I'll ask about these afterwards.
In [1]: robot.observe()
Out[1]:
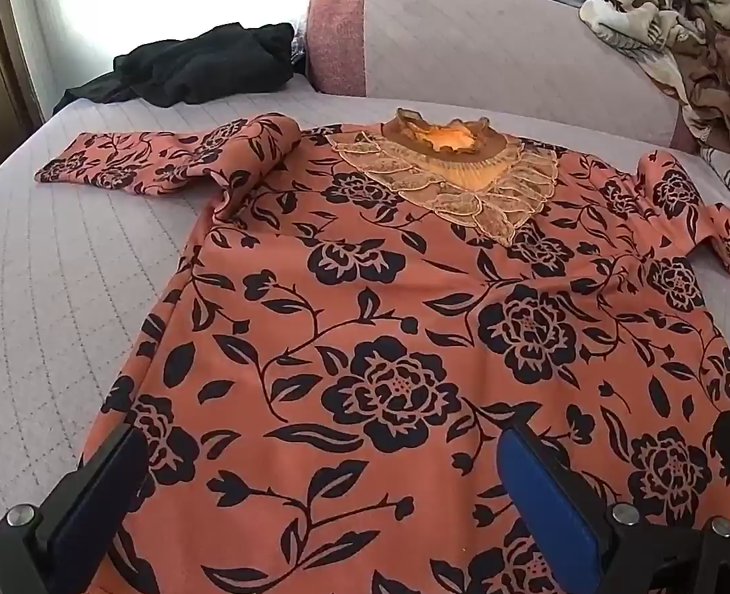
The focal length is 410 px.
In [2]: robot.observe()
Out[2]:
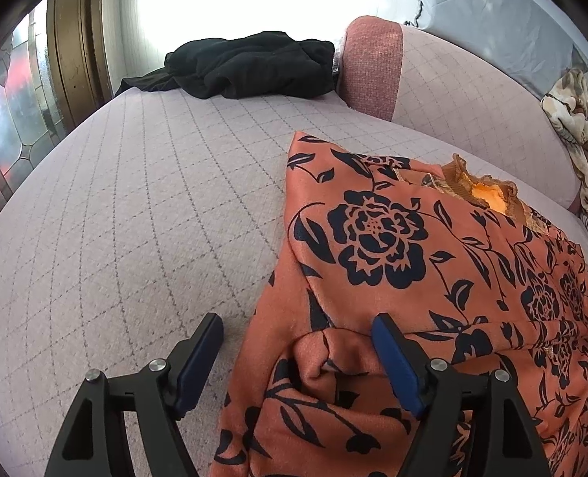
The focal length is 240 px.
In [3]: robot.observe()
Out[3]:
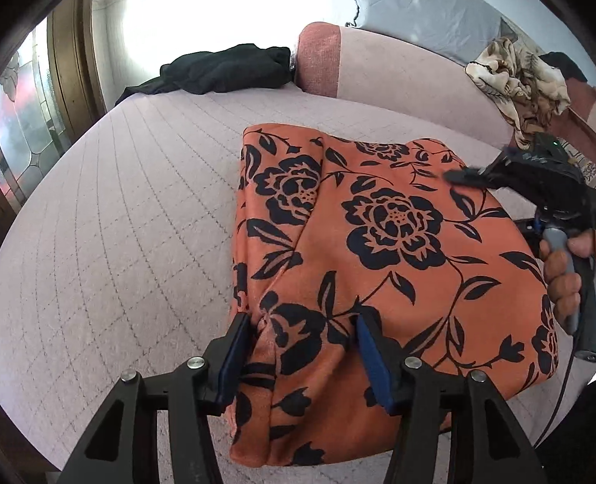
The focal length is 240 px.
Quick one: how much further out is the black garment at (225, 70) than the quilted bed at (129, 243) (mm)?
211 millimeters.
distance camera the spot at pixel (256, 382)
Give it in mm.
81 millimeters.
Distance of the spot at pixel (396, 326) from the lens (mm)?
103 millimeters.
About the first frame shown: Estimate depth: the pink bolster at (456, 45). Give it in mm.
563 millimeters.
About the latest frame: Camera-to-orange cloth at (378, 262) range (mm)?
125 millimeters.
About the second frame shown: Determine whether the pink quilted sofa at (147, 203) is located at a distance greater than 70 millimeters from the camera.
Yes.
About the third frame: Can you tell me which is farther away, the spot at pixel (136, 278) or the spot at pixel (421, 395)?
The spot at pixel (136, 278).
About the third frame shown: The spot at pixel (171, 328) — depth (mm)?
127 millimeters.
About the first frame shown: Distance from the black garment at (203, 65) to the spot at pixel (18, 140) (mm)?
746 millimeters.
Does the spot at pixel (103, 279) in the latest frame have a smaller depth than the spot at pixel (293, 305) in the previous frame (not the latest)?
No.
